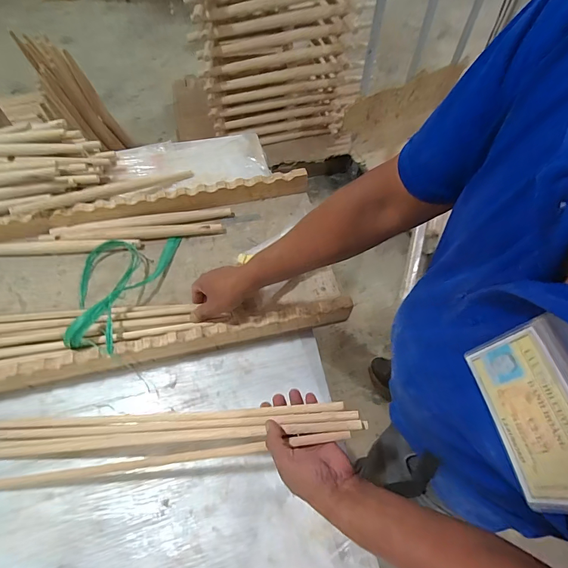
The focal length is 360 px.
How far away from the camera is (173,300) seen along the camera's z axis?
2.324 feet

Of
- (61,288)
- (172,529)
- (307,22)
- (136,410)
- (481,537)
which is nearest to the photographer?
(481,537)

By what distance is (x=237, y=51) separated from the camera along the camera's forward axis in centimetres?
159.0

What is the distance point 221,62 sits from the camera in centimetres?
161.6

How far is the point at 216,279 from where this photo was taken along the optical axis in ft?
1.901

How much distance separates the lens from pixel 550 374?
0.198m

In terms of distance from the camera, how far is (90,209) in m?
0.753

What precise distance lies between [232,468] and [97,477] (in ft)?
0.669

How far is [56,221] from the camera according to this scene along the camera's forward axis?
2.447 feet

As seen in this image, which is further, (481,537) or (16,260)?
(16,260)

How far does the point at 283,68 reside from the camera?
1658 mm

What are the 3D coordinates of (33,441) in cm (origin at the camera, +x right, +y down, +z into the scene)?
(-39.3, 24.7, 56.2)

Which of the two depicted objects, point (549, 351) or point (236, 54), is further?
point (236, 54)

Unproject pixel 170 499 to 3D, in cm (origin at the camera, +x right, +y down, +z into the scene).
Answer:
(-17.3, 32.9, 54.8)

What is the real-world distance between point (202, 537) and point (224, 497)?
0.186ft

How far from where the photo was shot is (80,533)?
0.520 meters

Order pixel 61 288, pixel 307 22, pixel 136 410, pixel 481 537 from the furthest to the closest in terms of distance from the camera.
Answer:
pixel 307 22, pixel 61 288, pixel 136 410, pixel 481 537

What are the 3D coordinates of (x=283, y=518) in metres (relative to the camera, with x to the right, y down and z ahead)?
(-0.001, 0.349, 0.534)

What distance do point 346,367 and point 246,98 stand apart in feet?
4.346

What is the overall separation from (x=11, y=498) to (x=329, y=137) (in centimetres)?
194.2

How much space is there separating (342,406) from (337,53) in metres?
1.629

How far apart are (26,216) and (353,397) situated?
3.865ft

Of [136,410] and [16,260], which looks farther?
[16,260]
